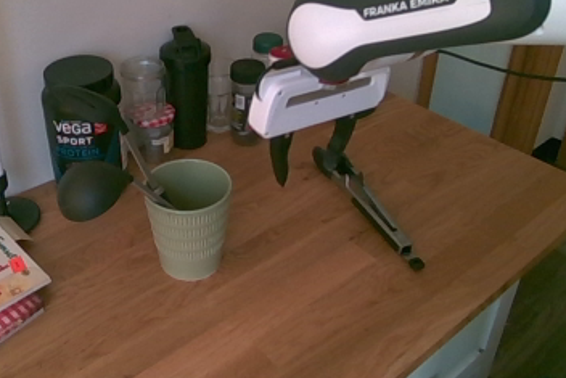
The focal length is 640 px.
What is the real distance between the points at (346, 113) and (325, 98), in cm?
5.2
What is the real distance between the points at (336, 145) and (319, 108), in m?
0.099
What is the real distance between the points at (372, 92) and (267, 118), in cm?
16.5
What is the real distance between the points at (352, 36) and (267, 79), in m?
0.182
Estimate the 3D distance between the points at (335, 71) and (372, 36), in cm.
5.7
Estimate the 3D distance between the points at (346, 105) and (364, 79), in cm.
3.9
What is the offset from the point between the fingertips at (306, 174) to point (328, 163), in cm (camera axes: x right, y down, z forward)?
3.4, -1.5, 1.5
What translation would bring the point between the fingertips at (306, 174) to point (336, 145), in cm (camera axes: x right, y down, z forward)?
4.0, -4.1, -1.0
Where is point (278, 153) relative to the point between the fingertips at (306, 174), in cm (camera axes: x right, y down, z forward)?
-4.6, -3.2, -5.6
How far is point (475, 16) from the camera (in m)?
0.488
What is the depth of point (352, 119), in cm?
85.0
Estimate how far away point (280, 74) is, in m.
0.751
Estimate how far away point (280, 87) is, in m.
0.743
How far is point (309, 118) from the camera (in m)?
0.794
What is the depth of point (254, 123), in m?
0.775
